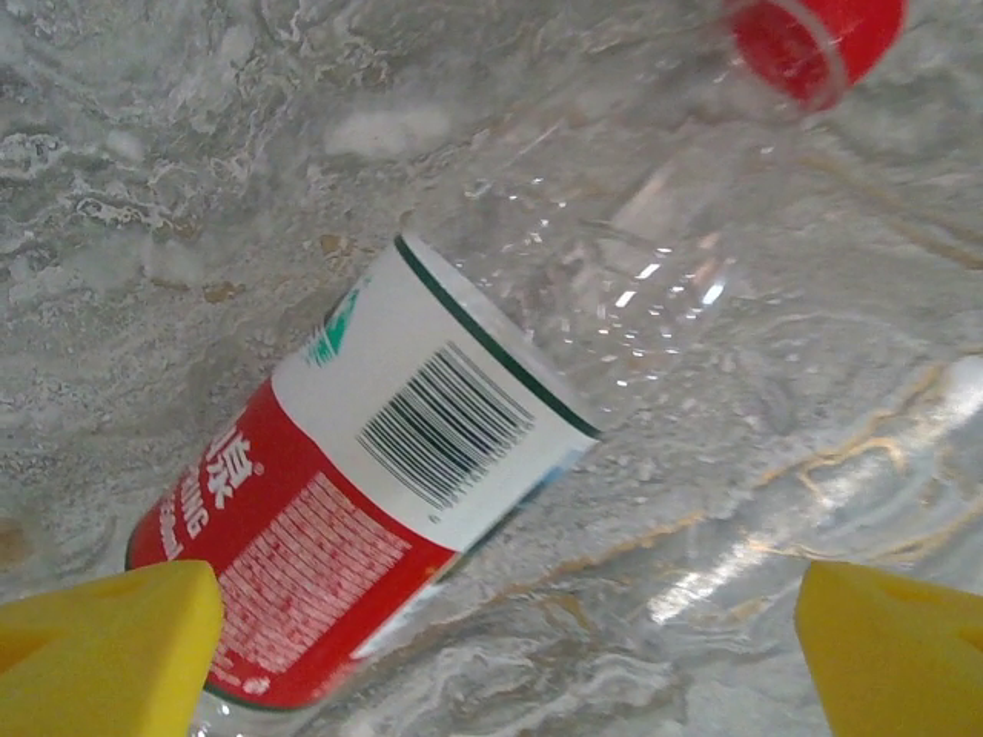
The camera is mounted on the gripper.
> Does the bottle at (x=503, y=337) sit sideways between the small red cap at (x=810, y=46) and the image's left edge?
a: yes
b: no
a: yes
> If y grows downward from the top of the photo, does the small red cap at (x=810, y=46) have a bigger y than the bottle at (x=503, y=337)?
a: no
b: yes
a: no
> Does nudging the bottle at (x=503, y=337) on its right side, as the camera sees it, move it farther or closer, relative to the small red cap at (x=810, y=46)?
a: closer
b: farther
b: farther
